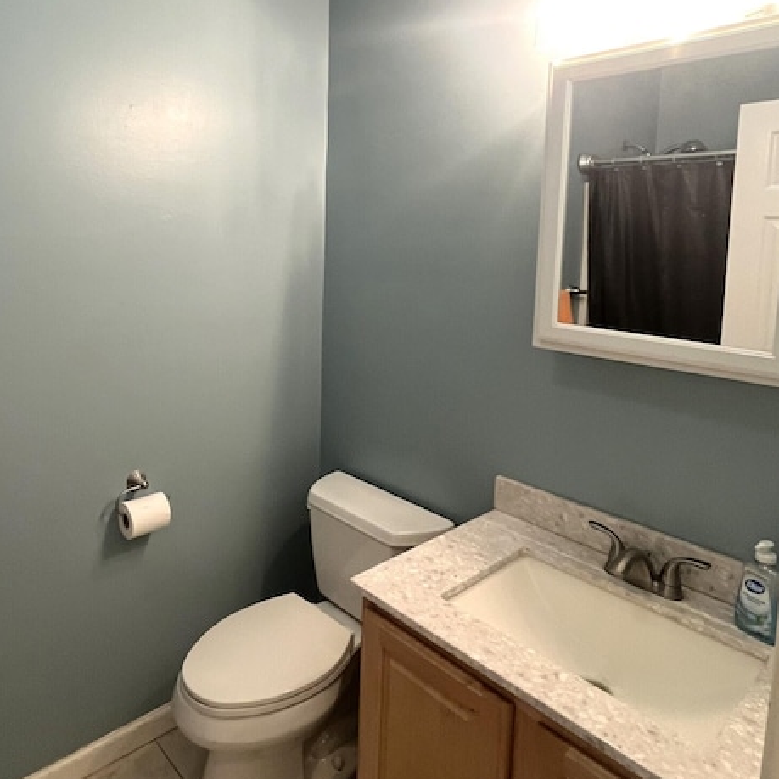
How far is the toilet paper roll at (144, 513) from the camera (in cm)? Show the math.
Edges: (118, 523), (171, 507)
Real size ≈ 14.4 cm
Size in the image = √((171 − 118)² + (523 − 507)²) = 55 px
Focal length ≈ 670 px
Distance = focal length × real size / size in the image = 670 × 14.4 / 55 = 175.4 cm
